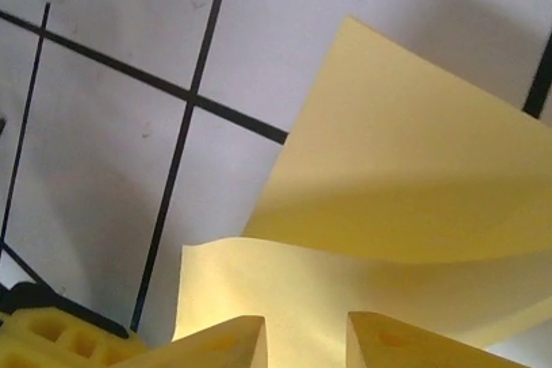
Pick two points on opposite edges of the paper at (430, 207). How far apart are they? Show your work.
Actual size ~ 8.3 cm
Endpoints: (346, 23), (492, 341)
Size in pixels = sqrt((492 - 346)**2 + (341 - 23)**2) = 350 px
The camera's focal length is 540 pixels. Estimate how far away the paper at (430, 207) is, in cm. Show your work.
Depth = focal length * actual size / size in pixels = 540 * 8.3 / 350 = 12.8 cm
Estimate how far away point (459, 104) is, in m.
0.119
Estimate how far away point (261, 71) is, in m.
0.157
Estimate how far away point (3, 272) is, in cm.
24.6
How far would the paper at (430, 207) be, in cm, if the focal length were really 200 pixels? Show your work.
Depth = focal length * actual size / size in pixels = 200 * 8.3 / 350 = 4.7 cm
